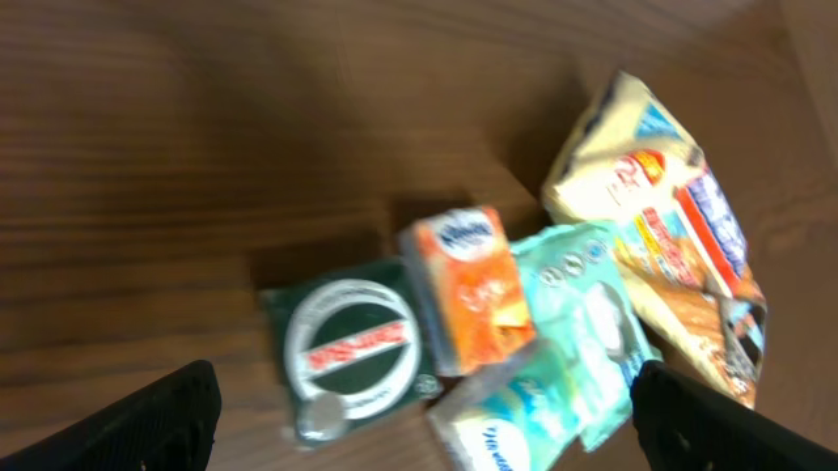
1. Looking at the image, does the orange packet located at (455, 244) sit to the right of the end effector?
yes
2. Could you estimate how far the orange packet located at (455, 244) is from the camera?
I'd estimate 19.8 cm.
